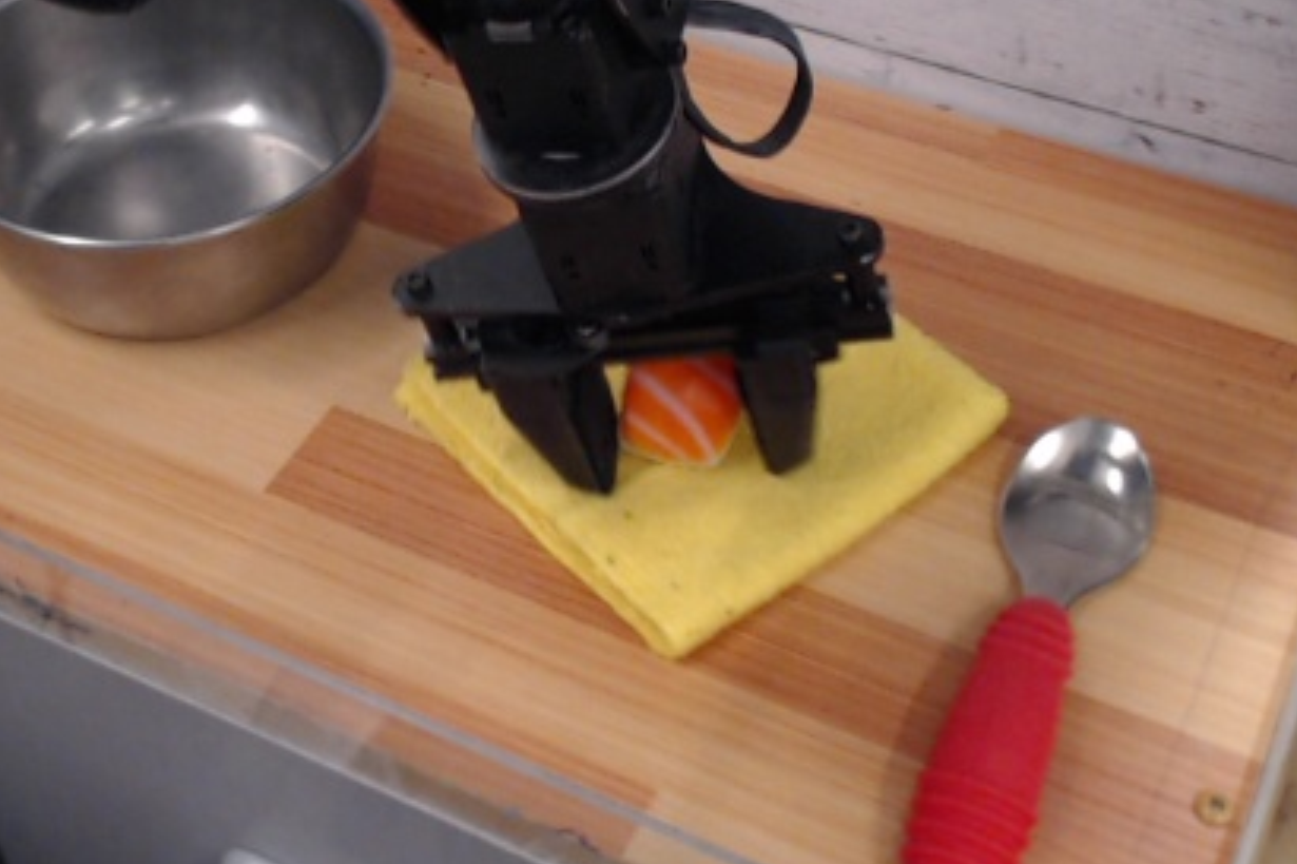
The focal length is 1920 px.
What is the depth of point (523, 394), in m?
0.411
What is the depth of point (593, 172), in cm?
35.1
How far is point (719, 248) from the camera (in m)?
0.392
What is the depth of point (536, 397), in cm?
41.2
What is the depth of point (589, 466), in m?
0.435
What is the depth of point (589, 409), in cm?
43.6
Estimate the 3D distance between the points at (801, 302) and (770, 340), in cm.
1.0
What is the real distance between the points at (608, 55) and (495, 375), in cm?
9.3
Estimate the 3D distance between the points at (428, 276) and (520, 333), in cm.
2.3
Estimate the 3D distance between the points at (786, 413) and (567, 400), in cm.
4.7
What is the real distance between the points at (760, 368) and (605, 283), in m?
0.040
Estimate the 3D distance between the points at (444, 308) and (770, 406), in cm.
7.3
